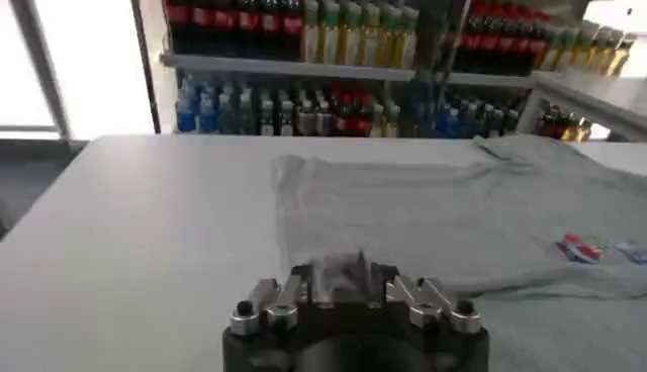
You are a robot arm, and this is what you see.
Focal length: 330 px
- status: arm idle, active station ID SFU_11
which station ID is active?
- SFU_11
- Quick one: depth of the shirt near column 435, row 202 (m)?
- 0.391 metres
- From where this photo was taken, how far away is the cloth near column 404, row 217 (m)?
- 0.357 metres
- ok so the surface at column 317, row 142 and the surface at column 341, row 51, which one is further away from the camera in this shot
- the surface at column 341, row 51
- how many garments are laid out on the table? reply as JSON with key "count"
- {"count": 1}
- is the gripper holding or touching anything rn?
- There's something greyish and blurry at the jaws, but I can't tell whether it's being gripped.
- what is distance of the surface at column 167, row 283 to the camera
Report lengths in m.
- 0.263 metres
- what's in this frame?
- A grey garment with a colourful print lies on a white table in front of shelves of bottled drinks, with a black gripper at the bottom edge.
